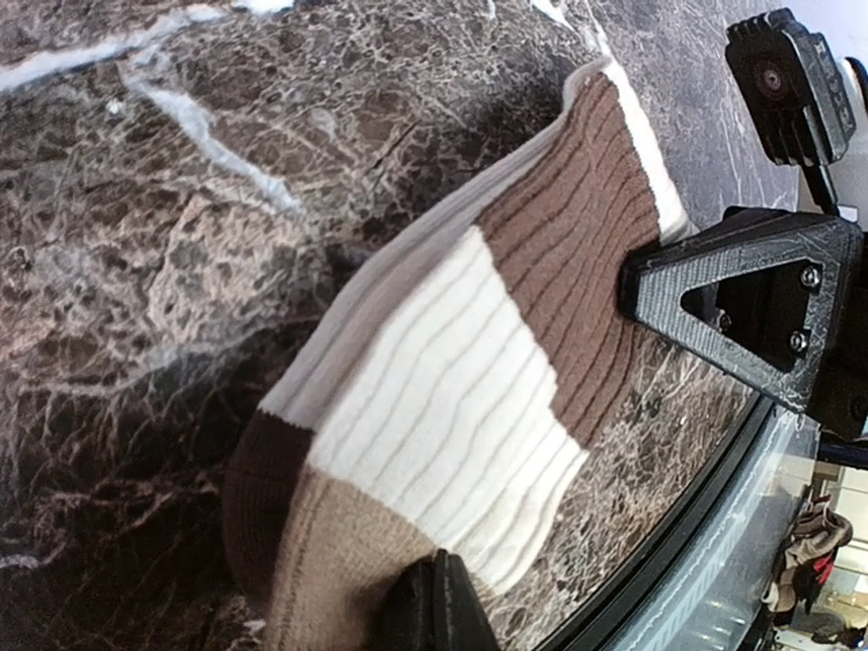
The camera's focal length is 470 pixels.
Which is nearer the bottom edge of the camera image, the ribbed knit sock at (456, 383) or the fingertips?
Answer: the fingertips
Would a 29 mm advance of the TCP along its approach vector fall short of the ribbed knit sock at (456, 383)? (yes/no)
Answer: no
